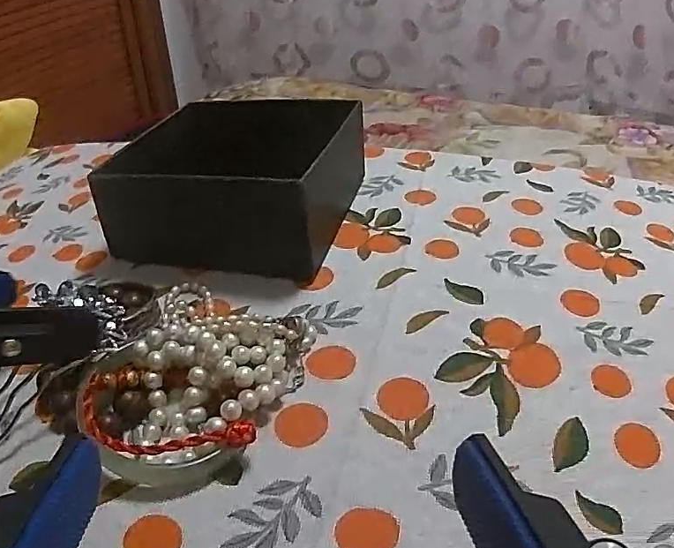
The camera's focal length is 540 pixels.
### Is pixel 287,256 more than 0.4m from where the picture was taken? Yes or no?
No

### How far away from the viewer does pixel 371,38 sit? Tell me briefly.
About 2.041m.

### What depth does the camera see pixel 559,94 at? Tell me briefly.
1.942m or so.

